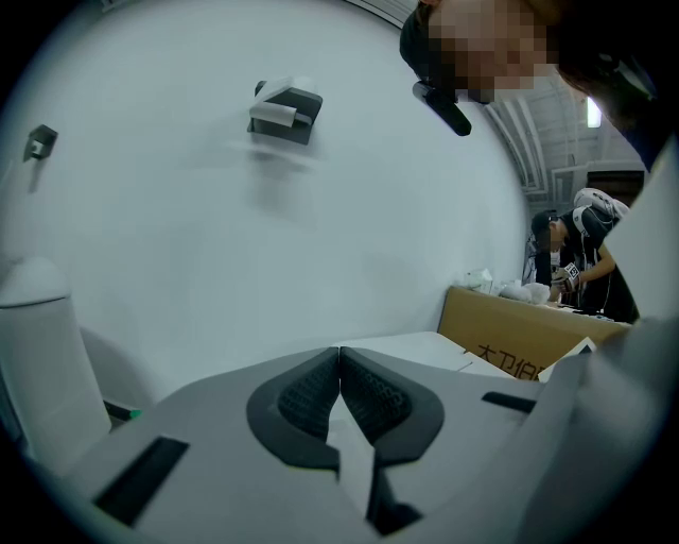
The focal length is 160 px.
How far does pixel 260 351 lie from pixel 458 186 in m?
1.114

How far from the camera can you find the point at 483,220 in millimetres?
814

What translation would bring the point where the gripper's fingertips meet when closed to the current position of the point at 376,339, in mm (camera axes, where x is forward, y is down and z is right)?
(308, 142, 93)

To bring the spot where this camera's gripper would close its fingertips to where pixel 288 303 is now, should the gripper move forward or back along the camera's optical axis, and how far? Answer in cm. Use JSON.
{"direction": "forward", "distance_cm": 31.5}

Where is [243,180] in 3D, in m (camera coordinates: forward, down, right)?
(0.343, -0.227, -0.245)

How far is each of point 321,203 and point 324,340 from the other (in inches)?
16.23

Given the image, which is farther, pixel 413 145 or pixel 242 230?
pixel 413 145

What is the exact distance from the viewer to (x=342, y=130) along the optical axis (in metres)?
0.419

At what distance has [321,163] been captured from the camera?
1.354ft

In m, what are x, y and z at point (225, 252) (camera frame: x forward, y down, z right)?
(0.349, -0.042, -0.284)

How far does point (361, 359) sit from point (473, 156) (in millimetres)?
1344

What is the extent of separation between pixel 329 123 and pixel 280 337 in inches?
26.23

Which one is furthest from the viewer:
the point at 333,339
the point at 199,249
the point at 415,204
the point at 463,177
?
the point at 463,177

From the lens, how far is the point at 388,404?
0.200ft

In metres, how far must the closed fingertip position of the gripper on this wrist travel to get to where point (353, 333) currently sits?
0.444

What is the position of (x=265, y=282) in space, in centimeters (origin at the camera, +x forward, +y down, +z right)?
(39.6, 3.4, -19.3)

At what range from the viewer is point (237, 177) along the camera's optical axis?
335 mm

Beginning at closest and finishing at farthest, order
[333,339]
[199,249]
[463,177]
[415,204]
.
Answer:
[199,249], [333,339], [415,204], [463,177]

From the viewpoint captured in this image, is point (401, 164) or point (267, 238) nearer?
point (267, 238)

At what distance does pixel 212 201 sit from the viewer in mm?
319

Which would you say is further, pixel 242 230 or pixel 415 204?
pixel 415 204

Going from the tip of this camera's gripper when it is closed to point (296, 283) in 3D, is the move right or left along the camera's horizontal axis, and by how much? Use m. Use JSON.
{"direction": "left", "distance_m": 0.126}

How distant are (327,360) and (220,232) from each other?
40.6cm

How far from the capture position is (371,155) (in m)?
0.468

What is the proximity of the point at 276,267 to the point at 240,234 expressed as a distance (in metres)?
0.124

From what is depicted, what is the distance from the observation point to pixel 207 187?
0.308 meters

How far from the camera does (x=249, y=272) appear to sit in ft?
1.240
